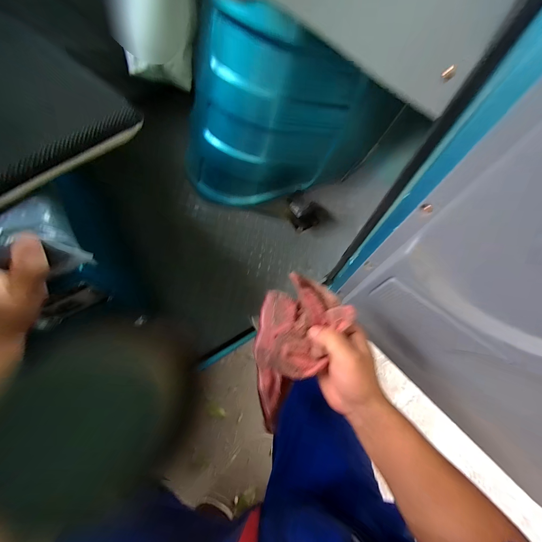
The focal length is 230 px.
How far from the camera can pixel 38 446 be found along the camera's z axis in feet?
1.462

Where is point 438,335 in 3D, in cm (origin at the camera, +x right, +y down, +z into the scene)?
(25.2, 9.6, 34.3)

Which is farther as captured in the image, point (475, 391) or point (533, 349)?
point (475, 391)

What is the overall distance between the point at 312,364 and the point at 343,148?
2.043 feet

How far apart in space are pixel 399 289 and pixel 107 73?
107.7cm

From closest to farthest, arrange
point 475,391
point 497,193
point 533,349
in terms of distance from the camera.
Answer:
1. point 497,193
2. point 533,349
3. point 475,391

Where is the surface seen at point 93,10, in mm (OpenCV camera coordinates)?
(-502, -737, 646)

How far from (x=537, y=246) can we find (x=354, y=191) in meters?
0.583

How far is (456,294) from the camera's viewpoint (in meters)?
0.281

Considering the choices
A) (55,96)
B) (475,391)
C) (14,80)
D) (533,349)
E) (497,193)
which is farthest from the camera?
(55,96)

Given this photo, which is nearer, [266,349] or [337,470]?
[266,349]

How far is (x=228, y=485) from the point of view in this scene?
0.675 m

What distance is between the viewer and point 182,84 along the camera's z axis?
1.765ft

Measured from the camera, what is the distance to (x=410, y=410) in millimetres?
769

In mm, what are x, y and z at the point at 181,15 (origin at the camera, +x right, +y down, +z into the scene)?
(-180, -514, 459)

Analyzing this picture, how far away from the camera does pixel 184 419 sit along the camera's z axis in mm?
724

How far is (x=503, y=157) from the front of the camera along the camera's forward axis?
19.0cm

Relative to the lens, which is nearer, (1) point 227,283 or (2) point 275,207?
(1) point 227,283

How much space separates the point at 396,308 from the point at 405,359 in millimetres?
150

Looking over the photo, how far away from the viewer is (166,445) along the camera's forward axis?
26.87 inches

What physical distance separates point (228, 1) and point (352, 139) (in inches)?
15.93

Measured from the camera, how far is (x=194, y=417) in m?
0.735

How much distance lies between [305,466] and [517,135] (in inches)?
21.10
